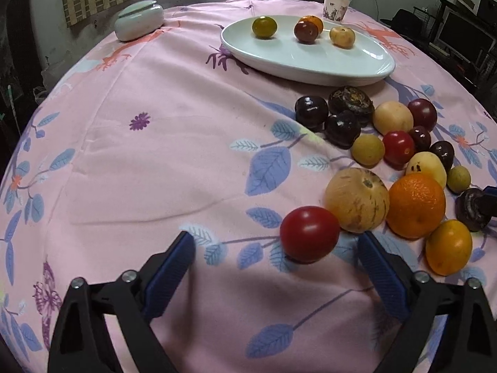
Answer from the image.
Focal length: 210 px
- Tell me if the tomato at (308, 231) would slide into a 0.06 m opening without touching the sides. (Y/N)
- Y
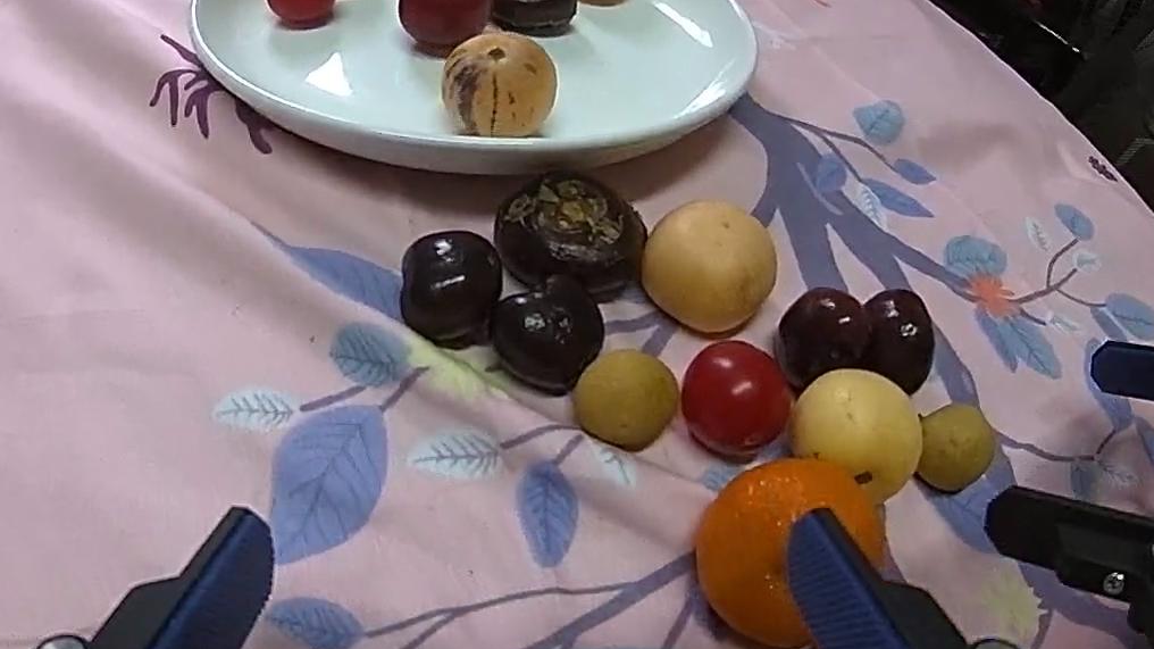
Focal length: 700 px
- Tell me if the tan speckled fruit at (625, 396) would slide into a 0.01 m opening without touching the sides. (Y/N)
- N
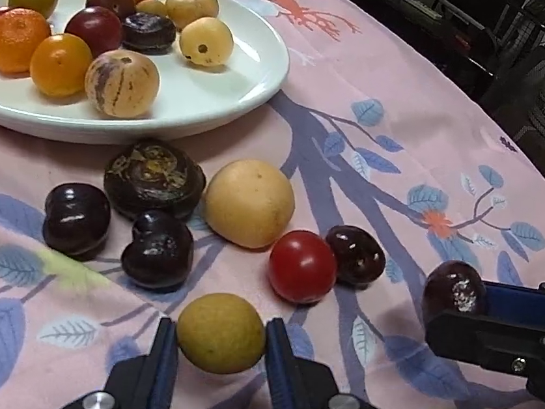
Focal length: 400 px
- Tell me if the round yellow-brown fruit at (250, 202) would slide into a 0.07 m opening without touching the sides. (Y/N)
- Y
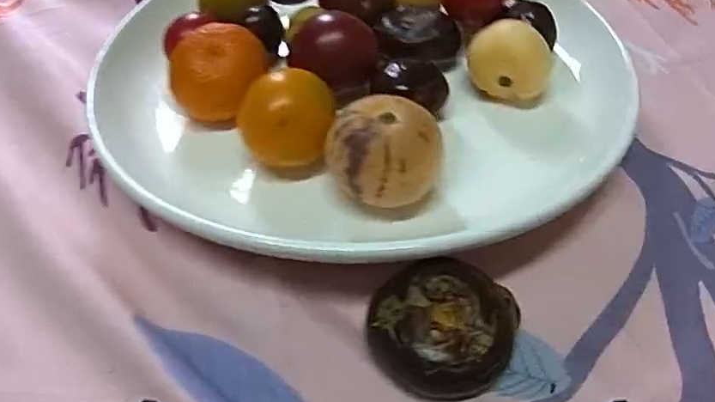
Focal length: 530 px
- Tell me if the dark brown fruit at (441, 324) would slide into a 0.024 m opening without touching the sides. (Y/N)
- N
